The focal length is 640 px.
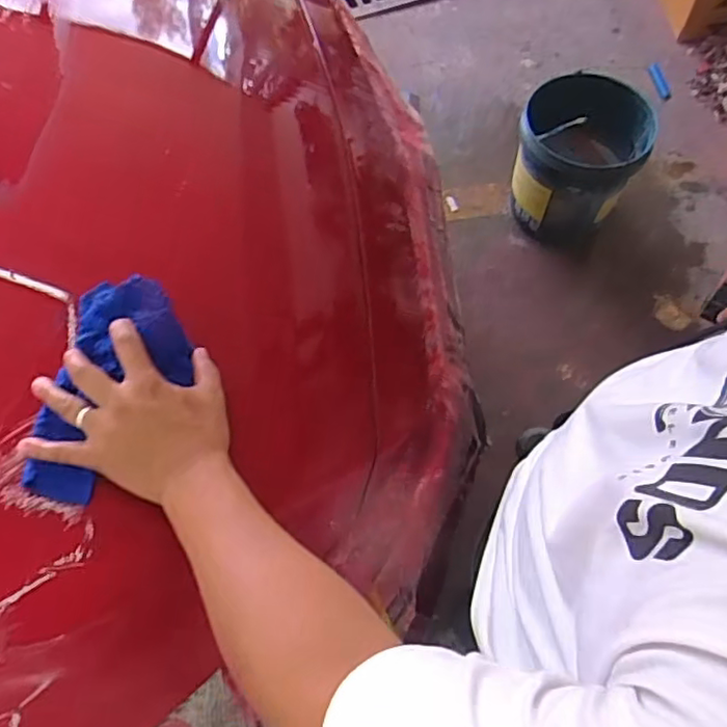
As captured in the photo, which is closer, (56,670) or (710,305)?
(56,670)

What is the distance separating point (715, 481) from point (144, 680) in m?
0.47

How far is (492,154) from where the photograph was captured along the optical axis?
208.5cm

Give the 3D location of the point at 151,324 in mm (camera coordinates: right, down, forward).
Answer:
(-187, -34, 565)

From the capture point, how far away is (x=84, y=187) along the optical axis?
143.6 cm

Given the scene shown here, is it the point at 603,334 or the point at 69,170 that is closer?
the point at 69,170

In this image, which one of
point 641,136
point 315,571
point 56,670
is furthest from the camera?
point 641,136

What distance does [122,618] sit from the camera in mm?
535

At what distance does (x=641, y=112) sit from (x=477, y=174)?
1.876 ft

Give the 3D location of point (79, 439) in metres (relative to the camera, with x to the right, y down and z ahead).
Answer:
(-0.240, 0.064, 0.542)

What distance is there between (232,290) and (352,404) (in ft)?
1.63

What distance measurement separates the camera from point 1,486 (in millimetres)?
528

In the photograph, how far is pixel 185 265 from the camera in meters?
1.56

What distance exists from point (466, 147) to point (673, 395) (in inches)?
71.36

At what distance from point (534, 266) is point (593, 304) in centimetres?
19.0

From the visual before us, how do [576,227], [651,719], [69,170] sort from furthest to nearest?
1. [576,227]
2. [69,170]
3. [651,719]

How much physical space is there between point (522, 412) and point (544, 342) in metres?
0.21

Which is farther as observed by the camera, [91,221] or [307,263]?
[307,263]

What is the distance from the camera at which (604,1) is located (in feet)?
7.59

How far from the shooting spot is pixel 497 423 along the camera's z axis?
1563 mm

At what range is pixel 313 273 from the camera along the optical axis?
1.66 m

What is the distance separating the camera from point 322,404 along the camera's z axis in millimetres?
1798

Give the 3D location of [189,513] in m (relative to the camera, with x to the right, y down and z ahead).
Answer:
(-0.130, 0.112, 0.477)
